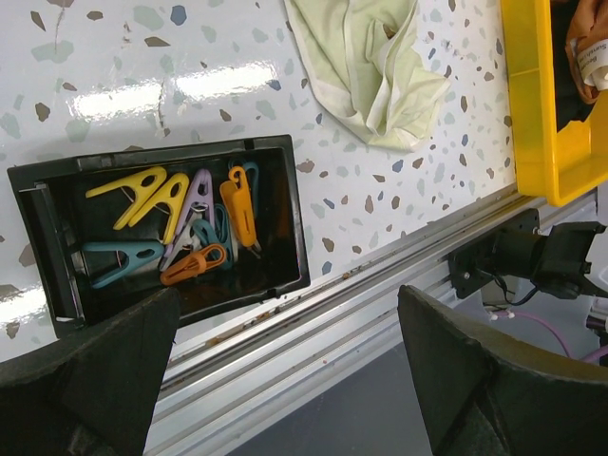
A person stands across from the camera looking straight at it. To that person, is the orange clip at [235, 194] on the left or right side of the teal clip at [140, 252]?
left
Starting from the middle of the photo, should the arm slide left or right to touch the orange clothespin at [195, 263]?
left
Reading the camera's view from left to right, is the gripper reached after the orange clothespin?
yes
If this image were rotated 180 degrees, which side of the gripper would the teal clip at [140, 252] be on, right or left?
right
